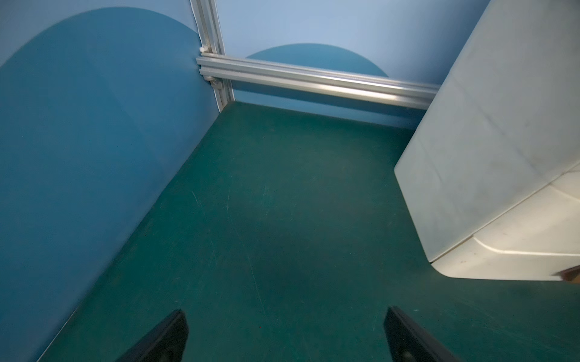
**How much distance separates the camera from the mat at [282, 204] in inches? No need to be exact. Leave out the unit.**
12

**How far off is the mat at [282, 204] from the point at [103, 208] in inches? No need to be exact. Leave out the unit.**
10

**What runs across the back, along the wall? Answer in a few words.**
A silvery metal rail

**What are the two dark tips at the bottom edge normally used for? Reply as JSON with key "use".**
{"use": "gripping and holding objects"}

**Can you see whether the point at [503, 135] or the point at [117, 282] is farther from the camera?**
point at [117, 282]

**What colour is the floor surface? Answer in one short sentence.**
The floor surface is dark green.

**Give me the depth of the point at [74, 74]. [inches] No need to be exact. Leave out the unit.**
9

